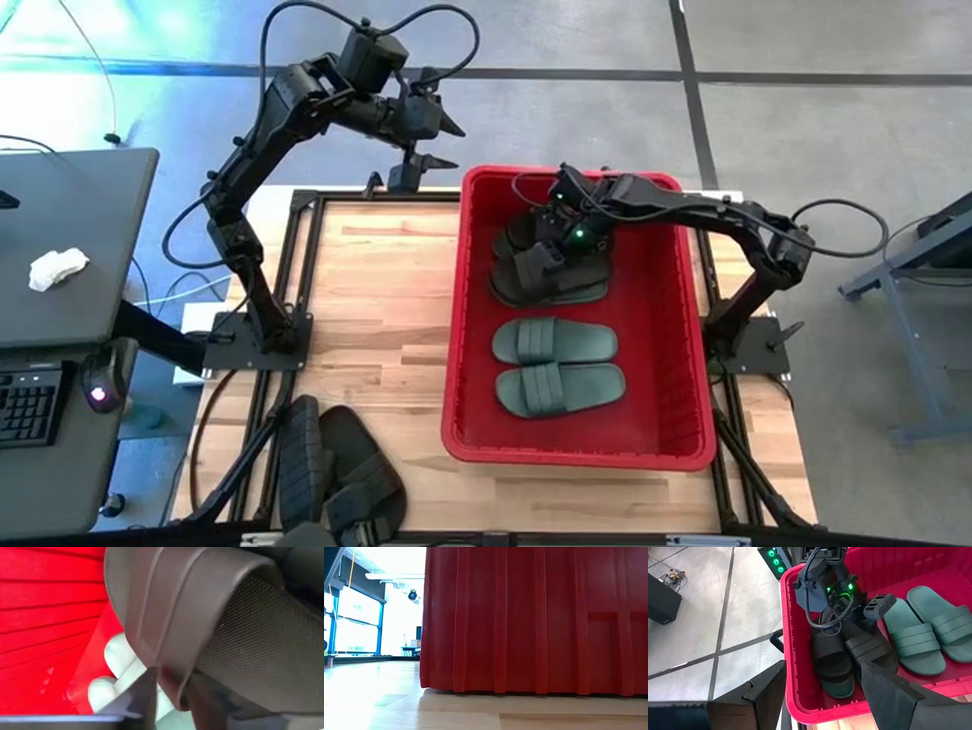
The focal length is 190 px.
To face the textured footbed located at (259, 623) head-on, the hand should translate 2.0 inches to the right and 1.0 inches up.
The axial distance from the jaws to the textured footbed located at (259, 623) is 0.5 inches.
